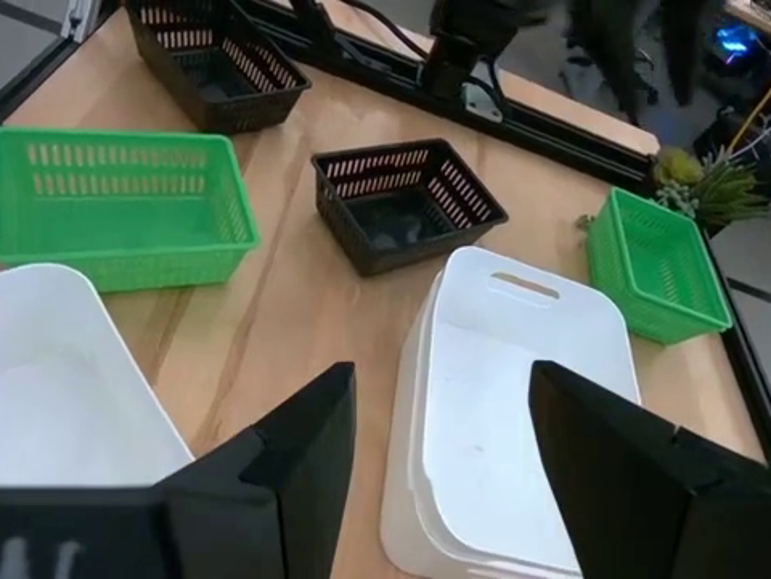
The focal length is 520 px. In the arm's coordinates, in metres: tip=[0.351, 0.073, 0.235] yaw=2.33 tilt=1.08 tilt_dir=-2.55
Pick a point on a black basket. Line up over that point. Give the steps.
Black basket: at (407, 206)
Going straight down, the gripper lands: below the picture
Gap right in the picture ~ 0.076 m
Gap up in the picture ~ 0.333 m
Picture right, in the arm's axes = (cos(yaw), sin(yaw)) = (cos(2.33), sin(2.33)) = (-0.688, 0.725)
Picture up, in the arm's axes = (-sin(yaw), cos(yaw)) = (-0.725, -0.688)
Move = gap right * picture right + gap up * picture up = 0.076 * (-0.688, 0.725) + 0.333 * (-0.725, -0.688) = (-0.294, -0.174) m
Goal = tip + move = (0.351, 0.073) + (-0.294, -0.174) = (0.057, -0.101) m
Distance to move = sqrt((-0.294)**2 + (-0.174)**2) = 0.342 m
Lined up already (within 0.02 m)? 0.342 >= 0.02, so no
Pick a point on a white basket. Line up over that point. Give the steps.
White basket: at (16, 404)
Going straight down, the gripper lands: below the picture
Gap right in the picture ~ -0.161 m
Gap up in the picture ~ 0.084 m
Picture right, in the arm's axes = (cos(yaw), sin(yaw)) = (cos(2.33), sin(2.33)) = (-0.688, 0.725)
Picture up, in the arm's axes = (-sin(yaw), cos(yaw)) = (-0.725, -0.688)
Move = gap right * picture right + gap up * picture up = -0.161 * (-0.688, 0.725) + 0.084 * (-0.725, -0.688) = (0.050, -0.175) m
Goal = tip + move = (0.351, 0.073) + (0.050, -0.175) = (0.401, -0.102) m
Distance to move = sqrt(0.050**2 + (-0.175)**2) = 0.182 m
Lined up already (within 0.02 m)? 0.182 >= 0.02, so no
